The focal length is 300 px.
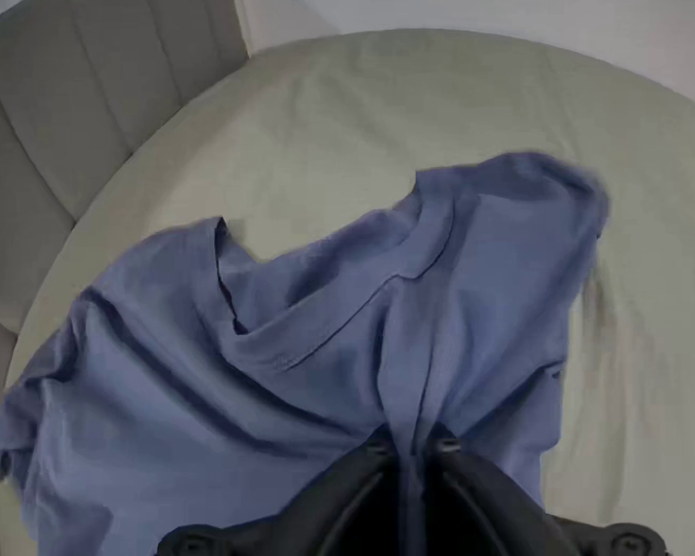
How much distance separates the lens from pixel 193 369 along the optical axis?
14.7 centimetres

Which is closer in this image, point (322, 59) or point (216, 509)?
point (216, 509)

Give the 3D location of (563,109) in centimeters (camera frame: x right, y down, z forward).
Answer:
(22.1, -19.3, 23.8)

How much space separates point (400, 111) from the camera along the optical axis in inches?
10.00

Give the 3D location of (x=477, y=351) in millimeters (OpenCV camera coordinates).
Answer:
(55, 31, 117)

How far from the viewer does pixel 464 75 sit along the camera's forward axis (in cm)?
31.0

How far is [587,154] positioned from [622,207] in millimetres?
69

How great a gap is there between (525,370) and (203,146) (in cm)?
35.7

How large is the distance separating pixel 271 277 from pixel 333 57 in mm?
474

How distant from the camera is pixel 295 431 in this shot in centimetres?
12.5

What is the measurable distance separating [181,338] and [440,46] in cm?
58.0

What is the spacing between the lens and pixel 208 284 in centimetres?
17.3

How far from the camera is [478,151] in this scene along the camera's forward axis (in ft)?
0.651

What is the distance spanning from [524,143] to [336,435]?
0.244m

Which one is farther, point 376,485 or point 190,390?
point 190,390

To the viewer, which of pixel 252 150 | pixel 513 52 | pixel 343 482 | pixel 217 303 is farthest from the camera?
pixel 513 52

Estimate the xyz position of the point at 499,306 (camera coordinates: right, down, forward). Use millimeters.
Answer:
(68, 12, 124)

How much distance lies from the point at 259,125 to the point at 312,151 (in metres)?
0.108

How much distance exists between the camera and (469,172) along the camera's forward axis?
0.178 metres

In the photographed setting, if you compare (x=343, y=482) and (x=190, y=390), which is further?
(x=190, y=390)

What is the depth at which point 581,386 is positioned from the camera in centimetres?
9.6

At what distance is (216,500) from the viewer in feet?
0.396

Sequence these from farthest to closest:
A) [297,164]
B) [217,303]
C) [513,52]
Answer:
1. [513,52]
2. [297,164]
3. [217,303]
